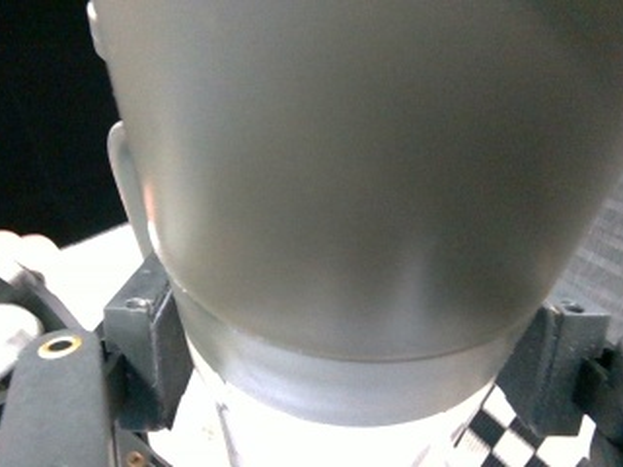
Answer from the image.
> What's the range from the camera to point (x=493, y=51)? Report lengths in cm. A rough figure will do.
~4cm.
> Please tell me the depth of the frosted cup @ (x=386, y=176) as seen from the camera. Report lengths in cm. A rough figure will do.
~4cm.
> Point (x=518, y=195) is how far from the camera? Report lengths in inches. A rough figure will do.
~2in.
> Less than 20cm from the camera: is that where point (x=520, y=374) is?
Yes.
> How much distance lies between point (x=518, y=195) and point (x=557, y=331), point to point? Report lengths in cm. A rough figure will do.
~4cm.
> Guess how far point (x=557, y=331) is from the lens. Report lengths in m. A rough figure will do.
~0.07m.
